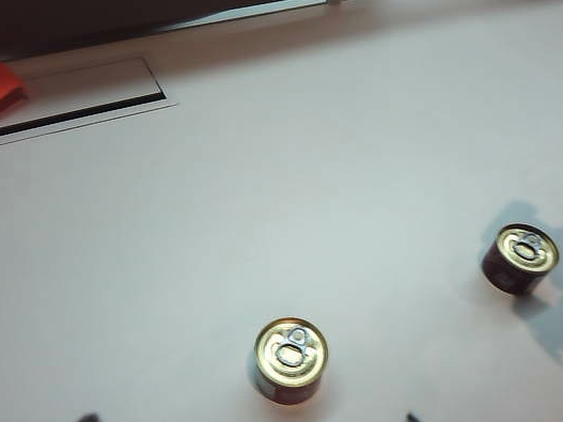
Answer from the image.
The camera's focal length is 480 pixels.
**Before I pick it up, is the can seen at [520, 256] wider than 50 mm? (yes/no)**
yes

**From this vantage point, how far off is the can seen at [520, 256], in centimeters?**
42.5 cm

